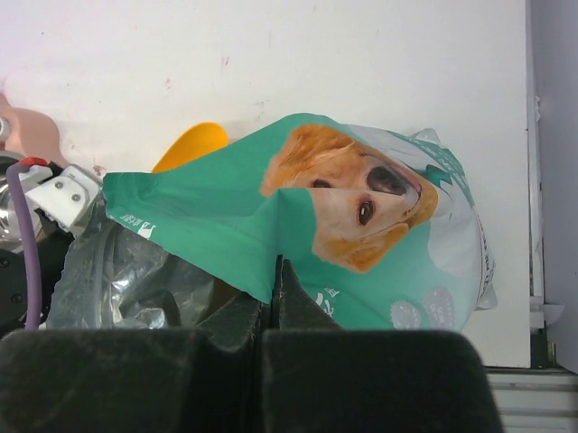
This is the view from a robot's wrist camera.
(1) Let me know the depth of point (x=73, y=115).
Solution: around 48cm
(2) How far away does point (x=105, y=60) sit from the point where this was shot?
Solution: around 49cm
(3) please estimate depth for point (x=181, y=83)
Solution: around 48cm
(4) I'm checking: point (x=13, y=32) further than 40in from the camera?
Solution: no
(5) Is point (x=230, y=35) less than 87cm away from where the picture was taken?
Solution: yes
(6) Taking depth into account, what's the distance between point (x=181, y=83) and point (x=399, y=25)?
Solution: around 30cm
